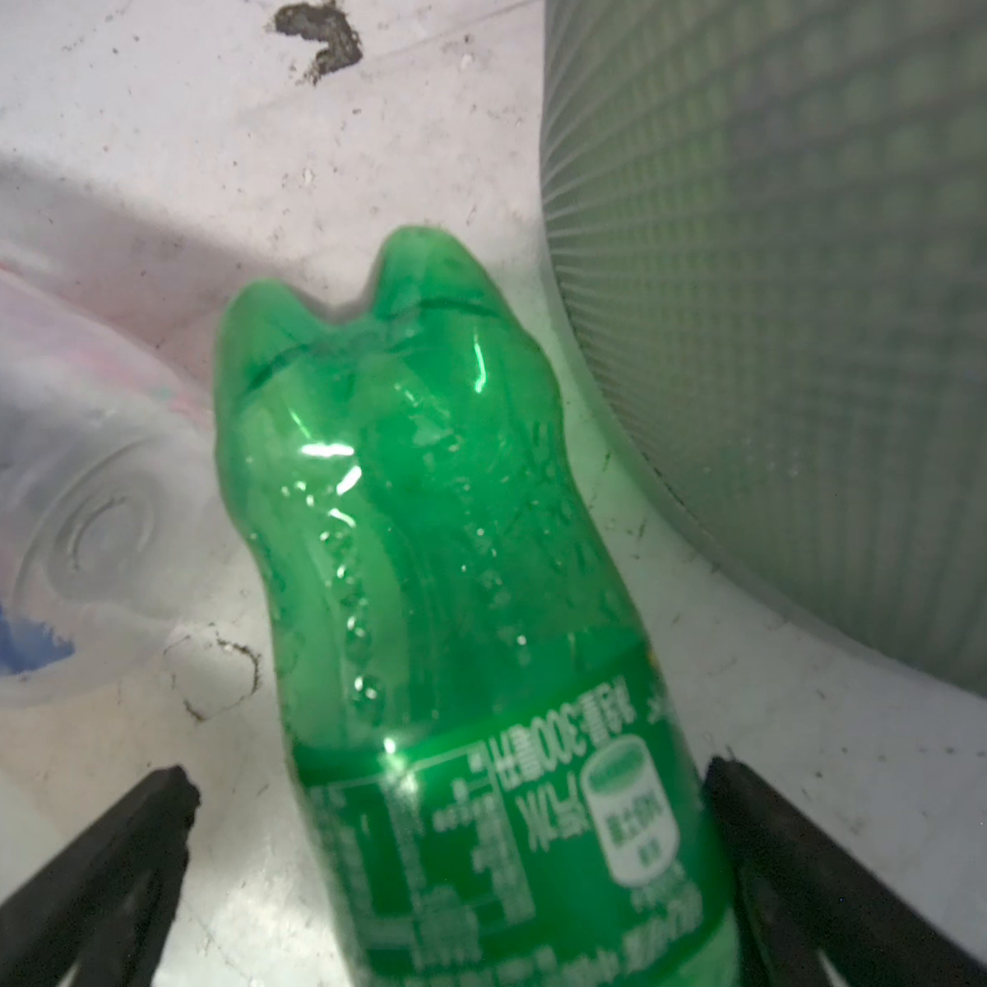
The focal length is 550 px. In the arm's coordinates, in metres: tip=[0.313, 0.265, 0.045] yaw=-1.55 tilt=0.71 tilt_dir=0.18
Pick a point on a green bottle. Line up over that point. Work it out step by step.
Green bottle: at (490, 762)
Spot straight below the gripper: (443, 797)
Offset right in the picture ≈ 0.009 m
Offset up in the picture ≈ 0.012 m
Picture right, in the arm's axes = (cos(yaw), sin(yaw)) = (cos(-1.55), sin(-1.55)) = (0.021, -1.000)
Picture up, in the arm's axes = (-sin(yaw), cos(yaw)) = (1.000, 0.021)
Move = offset right × picture right + offset up × picture up = 0.009 × (0.021, -1.000) + 0.012 × (1.000, 0.021) = (0.012, -0.009) m
Target = tip + move = (0.313, 0.265) + (0.012, -0.009) = (0.325, 0.256) m
Distance to move = √(0.012² + (-0.009)²) = 0.015 m
Lined up to begin with (within 0.02 m)? 0.015 < 0.02, so yes
